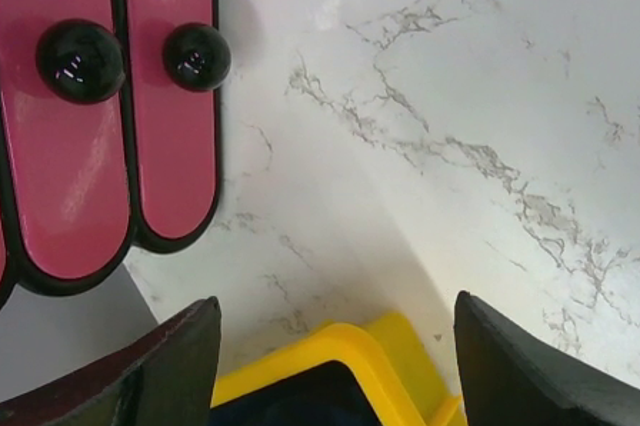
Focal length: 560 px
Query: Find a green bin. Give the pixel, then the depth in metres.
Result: Green bin not found
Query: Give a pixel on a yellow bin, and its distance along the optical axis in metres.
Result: x=413, y=425, 0.222 m
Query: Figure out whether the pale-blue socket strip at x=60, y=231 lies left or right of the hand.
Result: Not in frame
